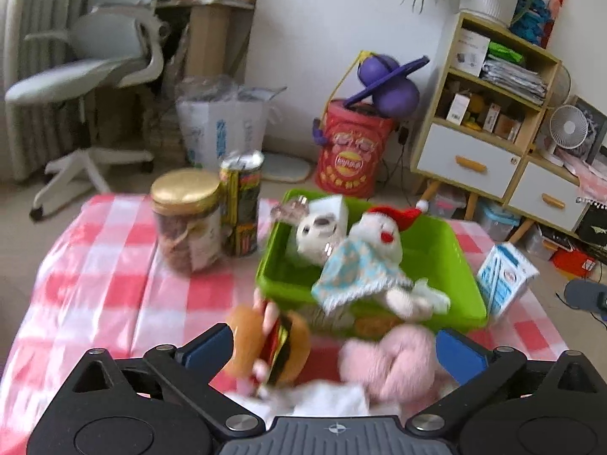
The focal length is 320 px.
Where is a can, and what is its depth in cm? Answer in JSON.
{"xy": [243, 202], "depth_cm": 35.7}
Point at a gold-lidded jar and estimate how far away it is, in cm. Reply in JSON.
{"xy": [188, 221], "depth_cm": 31.3}
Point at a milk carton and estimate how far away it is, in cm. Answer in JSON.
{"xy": [504, 280], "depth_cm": 35.7}
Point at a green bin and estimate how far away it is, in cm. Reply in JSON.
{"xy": [439, 263], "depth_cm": 45.5}
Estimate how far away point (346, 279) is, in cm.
28.7
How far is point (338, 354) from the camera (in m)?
0.320
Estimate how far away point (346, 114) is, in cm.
102.7
